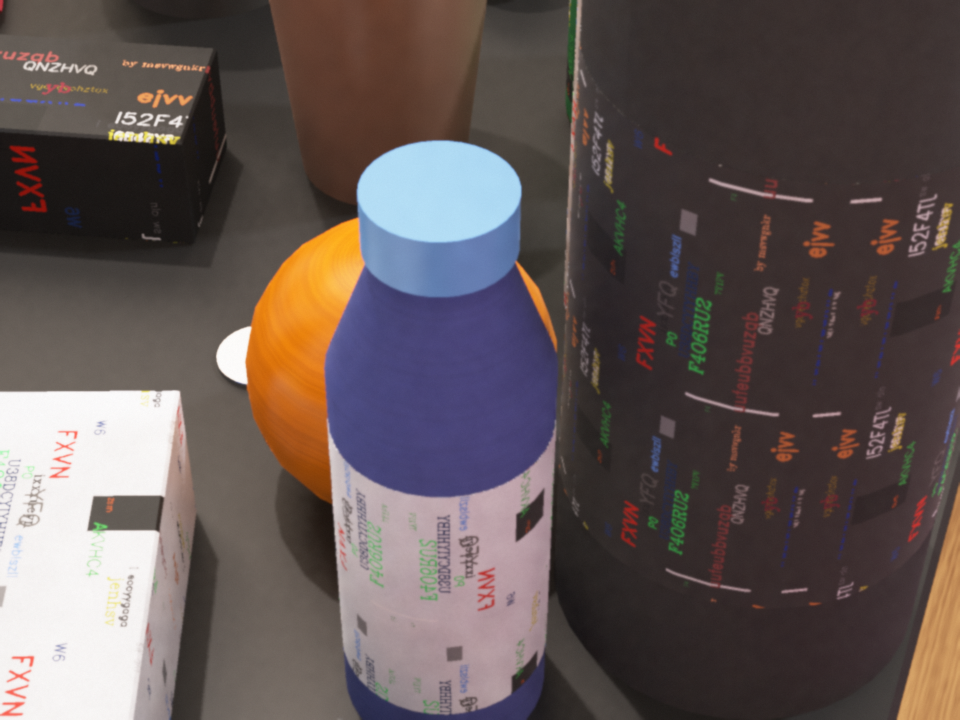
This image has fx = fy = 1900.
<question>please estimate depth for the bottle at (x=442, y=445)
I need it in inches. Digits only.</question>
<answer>14.2</answer>
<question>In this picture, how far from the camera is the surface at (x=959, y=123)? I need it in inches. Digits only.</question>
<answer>12.8</answer>
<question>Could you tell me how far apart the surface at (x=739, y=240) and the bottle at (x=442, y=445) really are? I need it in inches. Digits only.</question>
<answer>2.7</answer>
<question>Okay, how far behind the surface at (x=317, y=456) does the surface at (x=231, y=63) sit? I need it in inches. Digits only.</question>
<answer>7.2</answer>
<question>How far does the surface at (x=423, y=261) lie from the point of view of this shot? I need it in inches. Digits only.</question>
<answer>13.4</answer>
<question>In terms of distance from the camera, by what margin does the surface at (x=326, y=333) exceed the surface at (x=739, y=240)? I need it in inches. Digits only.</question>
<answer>3.7</answer>
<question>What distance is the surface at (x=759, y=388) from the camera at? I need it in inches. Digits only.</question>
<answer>14.3</answer>
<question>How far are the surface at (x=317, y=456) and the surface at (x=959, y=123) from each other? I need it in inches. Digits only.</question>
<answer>7.1</answer>
